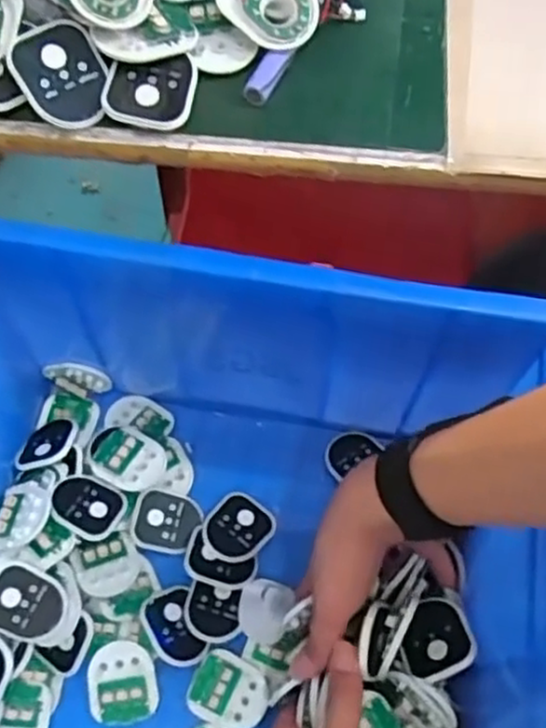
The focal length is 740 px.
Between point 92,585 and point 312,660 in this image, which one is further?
point 92,585

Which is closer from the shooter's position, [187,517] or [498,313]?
[498,313]

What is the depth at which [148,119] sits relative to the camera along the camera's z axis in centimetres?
42.2

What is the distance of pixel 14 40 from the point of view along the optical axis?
1.388 feet

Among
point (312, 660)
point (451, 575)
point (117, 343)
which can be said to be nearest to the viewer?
point (312, 660)

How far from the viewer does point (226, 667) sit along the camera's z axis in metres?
0.561

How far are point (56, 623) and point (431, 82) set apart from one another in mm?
454

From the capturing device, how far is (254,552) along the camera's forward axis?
0.599 meters

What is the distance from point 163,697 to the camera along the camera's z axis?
56.1 cm

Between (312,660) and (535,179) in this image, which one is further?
(312,660)

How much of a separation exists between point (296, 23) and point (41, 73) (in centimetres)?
15.0

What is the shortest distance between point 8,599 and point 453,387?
0.358 metres

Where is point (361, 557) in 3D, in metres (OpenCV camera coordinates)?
(0.052, 0.114, 0.435)

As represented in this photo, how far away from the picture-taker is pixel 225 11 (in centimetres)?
43.7

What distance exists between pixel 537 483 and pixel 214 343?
0.288 m

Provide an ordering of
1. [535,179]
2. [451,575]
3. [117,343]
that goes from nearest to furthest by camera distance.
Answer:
[535,179]
[451,575]
[117,343]

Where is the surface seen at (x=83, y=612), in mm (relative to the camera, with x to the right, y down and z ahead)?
(-142, 186, 552)

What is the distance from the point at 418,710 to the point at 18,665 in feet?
0.939

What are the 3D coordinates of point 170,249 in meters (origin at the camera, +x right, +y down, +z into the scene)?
(-0.064, -0.071, 0.462)

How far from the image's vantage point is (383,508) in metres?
0.419

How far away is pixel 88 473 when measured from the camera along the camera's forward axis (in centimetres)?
62.0

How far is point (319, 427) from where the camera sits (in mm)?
665

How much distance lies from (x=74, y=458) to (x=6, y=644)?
0.153 meters
